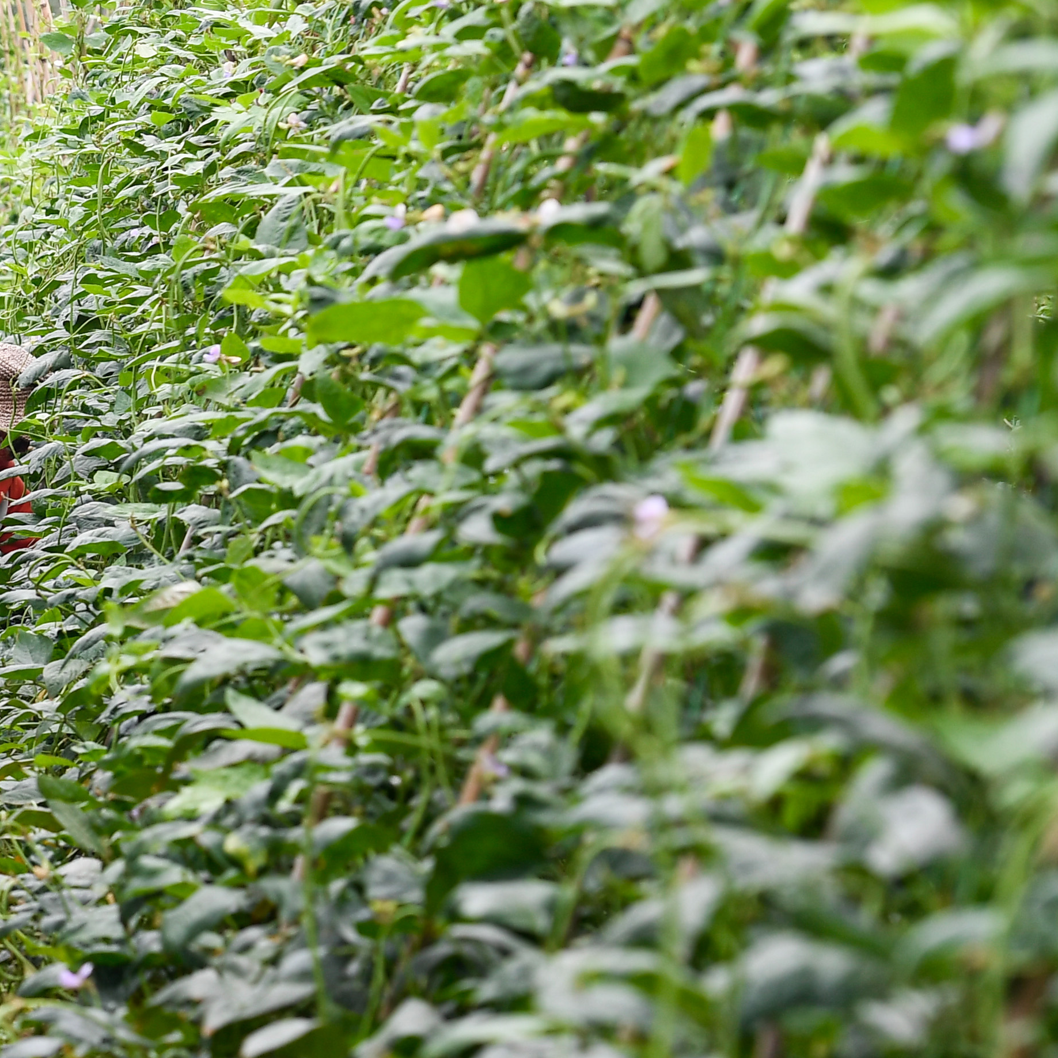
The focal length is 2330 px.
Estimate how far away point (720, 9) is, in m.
3.801
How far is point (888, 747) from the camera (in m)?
3.102
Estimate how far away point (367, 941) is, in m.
3.770
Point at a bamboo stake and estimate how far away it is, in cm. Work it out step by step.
Pixel: (749, 352)
Endpoints: (716, 450), (826, 135)
Apparent span = √((826 - 716)² + (450 - 135)²) = 334 px
Real span ≈ 50.3 cm
Distance = focal length · real span / apparent span = 2330 · 50.3 / 334 = 350.9 cm
